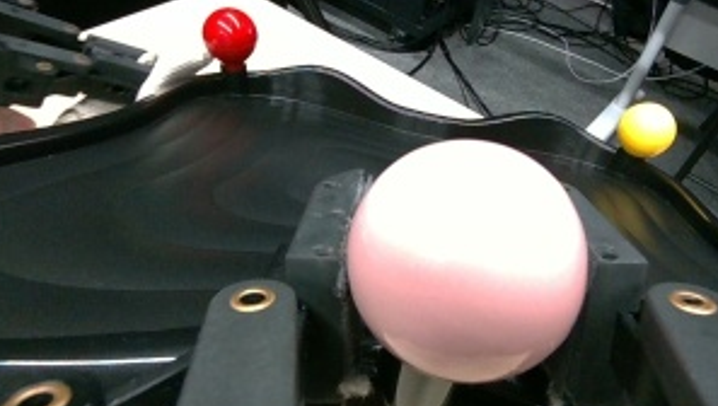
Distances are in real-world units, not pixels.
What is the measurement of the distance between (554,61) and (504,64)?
205mm

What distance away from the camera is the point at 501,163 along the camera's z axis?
81mm

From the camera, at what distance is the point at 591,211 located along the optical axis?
0.088 meters

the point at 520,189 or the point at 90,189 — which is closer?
the point at 520,189

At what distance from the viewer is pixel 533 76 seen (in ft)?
5.623

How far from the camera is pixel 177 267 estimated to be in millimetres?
169

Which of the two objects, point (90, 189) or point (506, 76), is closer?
point (90, 189)

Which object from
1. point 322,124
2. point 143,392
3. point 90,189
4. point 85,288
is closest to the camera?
point 143,392

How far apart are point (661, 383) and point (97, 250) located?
0.161 meters

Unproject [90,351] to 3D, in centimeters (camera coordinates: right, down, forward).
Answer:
(-4.7, 2.6, 9.7)

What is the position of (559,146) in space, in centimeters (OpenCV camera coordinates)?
(12.3, -3.5, 31.3)

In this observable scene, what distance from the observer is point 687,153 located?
4.927 ft

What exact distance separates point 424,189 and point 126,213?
15.0cm

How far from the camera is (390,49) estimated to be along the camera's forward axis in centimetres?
172.0

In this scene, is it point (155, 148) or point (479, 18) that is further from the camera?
point (479, 18)

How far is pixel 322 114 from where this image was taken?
315mm

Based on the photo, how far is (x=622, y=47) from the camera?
1.850 meters

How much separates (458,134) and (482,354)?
25.5 centimetres

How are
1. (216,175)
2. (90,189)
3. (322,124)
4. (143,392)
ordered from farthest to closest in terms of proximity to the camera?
(322,124)
(216,175)
(90,189)
(143,392)

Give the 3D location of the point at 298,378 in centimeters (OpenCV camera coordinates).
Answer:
(-0.7, 2.0, 6.2)

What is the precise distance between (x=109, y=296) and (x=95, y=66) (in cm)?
16.3

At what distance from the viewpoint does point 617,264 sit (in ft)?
0.238

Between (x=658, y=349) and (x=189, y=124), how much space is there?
9.92 inches
